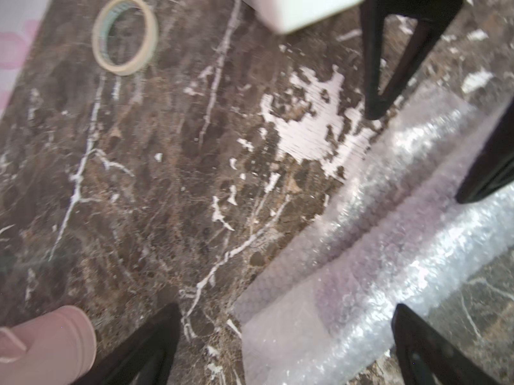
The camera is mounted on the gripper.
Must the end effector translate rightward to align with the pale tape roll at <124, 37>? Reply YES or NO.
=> NO
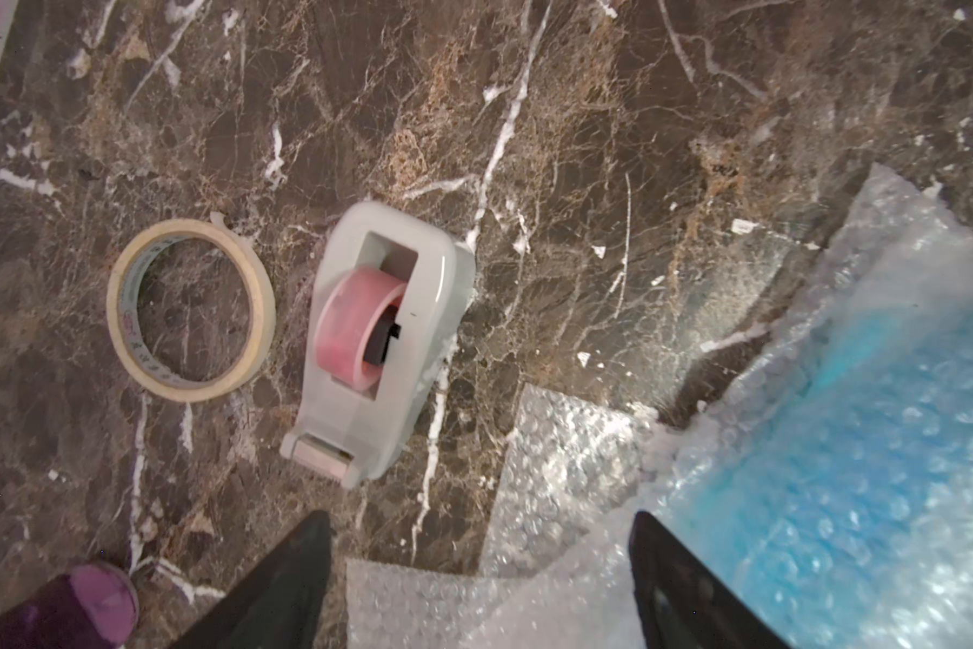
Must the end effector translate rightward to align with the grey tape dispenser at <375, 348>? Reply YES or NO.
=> NO
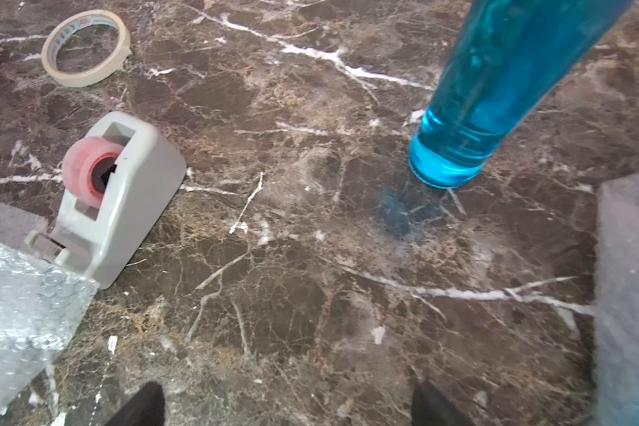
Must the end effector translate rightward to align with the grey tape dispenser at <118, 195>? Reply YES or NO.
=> NO
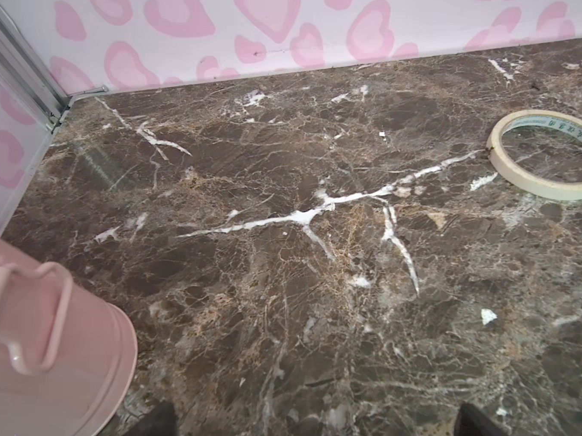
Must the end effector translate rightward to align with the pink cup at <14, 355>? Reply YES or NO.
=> NO
